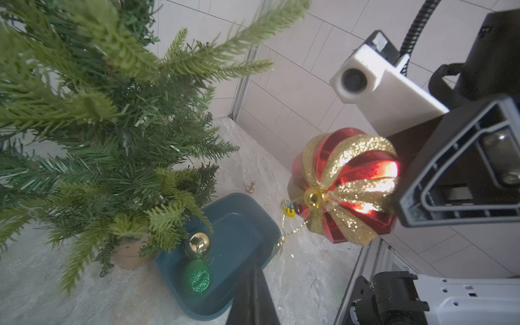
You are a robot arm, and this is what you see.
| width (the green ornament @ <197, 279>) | 4.9 cm |
